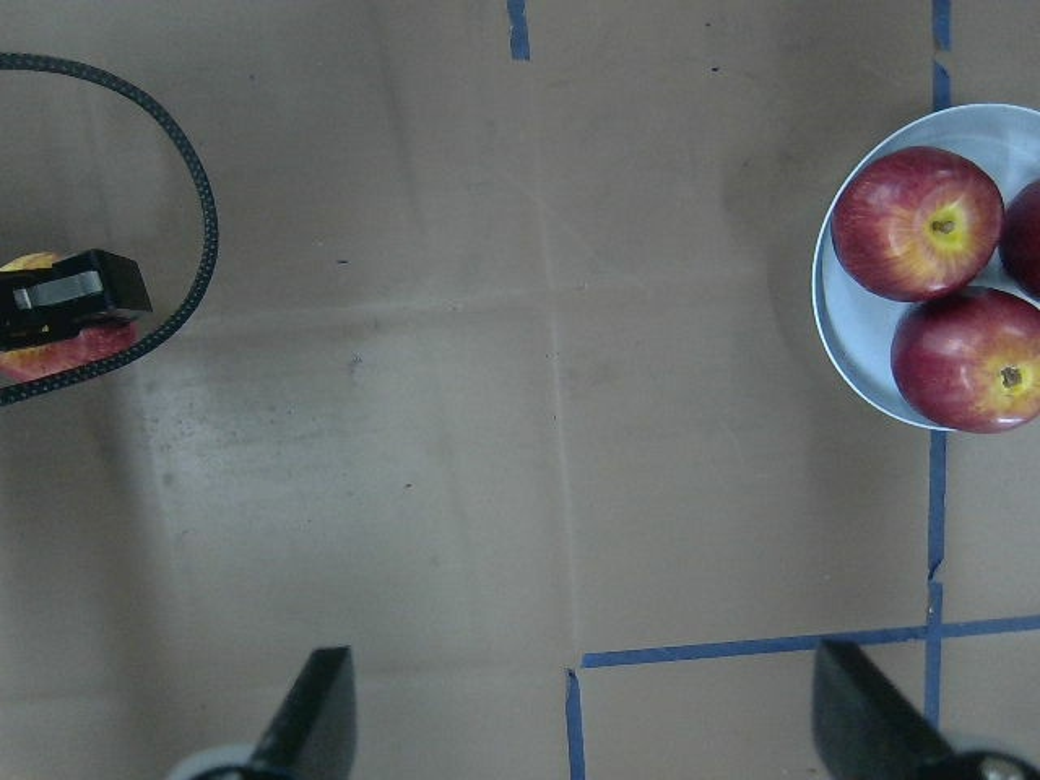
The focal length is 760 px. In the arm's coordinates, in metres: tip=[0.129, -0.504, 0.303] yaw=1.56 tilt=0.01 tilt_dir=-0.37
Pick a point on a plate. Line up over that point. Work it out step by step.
Plate: at (992, 134)
Going straight down, the gripper lands at: (546, 424)
Offset right in the image: about 0.254 m
Offset up in the image: about 0.162 m
Image right, in the arm's axes = (cos(yaw), sin(yaw)) = (cos(1.56), sin(1.56)) = (0.011, 1.000)
Image up, in the arm's axes = (-sin(yaw), cos(yaw)) = (-1.000, 0.011)
Move = offset right * image right + offset up * image up = 0.254 * (0.011, 1.000) + 0.162 * (-1.000, 0.011) = (-0.159, 0.256) m
Goal = tip + move = (0.129, -0.504) + (-0.159, 0.256) = (-0.030, -0.248) m
Length of the move = sqrt((-0.159)^2 + 0.256^2) = 0.301 m
Already lined up (within 0.02 m)? 0.301 >= 0.02, so no
